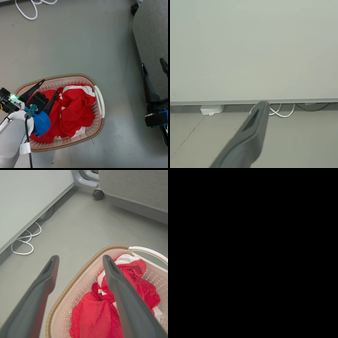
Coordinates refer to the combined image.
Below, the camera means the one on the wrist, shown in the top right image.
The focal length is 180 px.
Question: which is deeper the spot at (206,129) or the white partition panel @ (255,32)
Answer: the spot at (206,129)

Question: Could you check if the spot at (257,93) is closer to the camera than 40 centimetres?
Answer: nope

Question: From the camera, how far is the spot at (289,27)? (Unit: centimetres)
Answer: 58.8 centimetres

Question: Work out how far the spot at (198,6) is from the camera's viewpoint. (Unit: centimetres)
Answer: 64.6 centimetres

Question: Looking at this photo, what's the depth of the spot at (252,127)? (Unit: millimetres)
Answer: 88 millimetres

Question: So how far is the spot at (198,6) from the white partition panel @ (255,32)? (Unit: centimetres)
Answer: 18.6 centimetres

